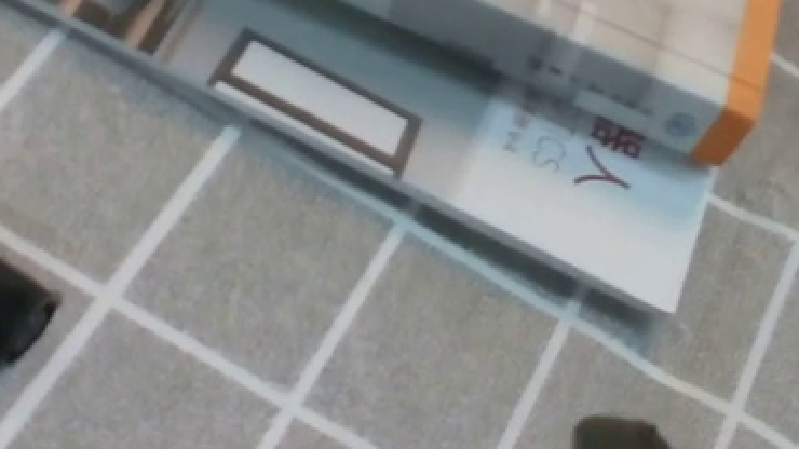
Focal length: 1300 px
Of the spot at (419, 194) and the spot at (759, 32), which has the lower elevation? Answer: the spot at (419, 194)
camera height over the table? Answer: 22.1 cm
